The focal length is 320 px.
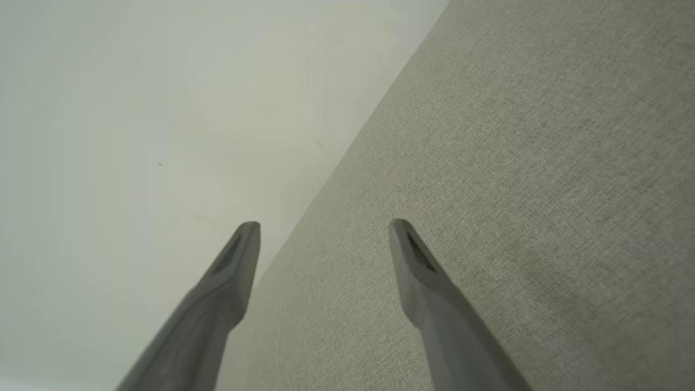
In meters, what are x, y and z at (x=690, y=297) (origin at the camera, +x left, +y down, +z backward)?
(-0.123, 0.036, -0.110)

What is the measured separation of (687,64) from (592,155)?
5.1cm

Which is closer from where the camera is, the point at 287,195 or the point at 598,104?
the point at 598,104

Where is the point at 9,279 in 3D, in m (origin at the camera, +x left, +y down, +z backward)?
(0.824, 0.202, -0.708)

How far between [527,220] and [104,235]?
81.4cm

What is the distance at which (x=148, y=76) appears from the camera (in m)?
0.540

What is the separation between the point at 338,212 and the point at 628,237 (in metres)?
0.269

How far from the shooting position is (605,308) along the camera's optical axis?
0.129 metres

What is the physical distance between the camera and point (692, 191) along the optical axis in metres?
0.122

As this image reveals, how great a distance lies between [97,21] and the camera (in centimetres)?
49.3

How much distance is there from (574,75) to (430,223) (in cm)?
11.9

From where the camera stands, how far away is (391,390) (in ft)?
0.646

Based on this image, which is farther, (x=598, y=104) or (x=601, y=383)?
(x=598, y=104)

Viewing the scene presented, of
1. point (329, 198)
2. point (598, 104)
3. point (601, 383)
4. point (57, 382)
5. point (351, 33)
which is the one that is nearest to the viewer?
point (601, 383)

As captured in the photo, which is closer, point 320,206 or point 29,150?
point 320,206

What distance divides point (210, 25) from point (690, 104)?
0.571m

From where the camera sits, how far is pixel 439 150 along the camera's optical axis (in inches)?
10.12

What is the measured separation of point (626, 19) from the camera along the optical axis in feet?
0.572

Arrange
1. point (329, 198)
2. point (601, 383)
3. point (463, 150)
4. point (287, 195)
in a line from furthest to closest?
1. point (287, 195)
2. point (329, 198)
3. point (463, 150)
4. point (601, 383)

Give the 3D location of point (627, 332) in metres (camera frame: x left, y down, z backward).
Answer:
(-0.110, 0.053, -0.121)

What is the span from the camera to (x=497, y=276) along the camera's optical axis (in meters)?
0.172

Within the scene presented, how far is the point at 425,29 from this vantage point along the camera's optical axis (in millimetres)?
548

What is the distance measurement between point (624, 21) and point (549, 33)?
1.84 inches
